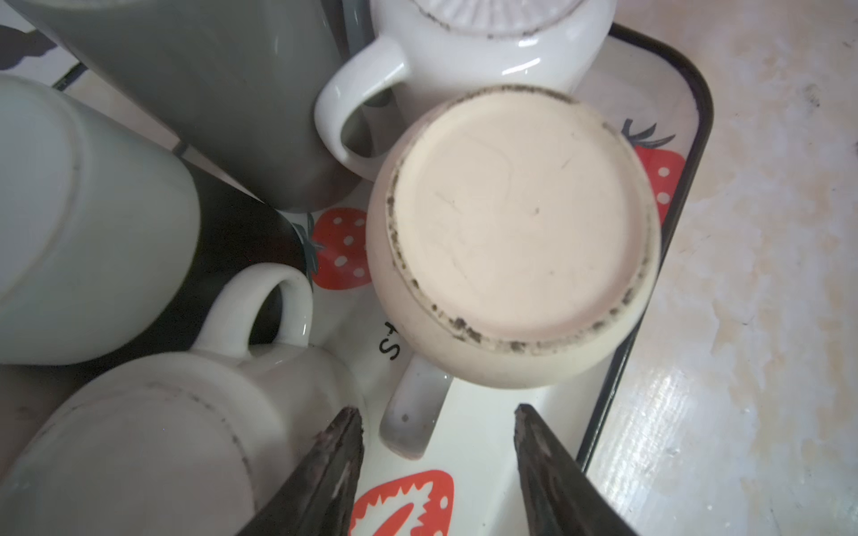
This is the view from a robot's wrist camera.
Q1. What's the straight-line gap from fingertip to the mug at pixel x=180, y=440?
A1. 6.7cm.

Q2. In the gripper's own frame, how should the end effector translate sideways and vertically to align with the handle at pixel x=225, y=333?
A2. Left by 6.6cm and up by 2.4cm.

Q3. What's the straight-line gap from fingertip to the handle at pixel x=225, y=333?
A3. 7.1cm.

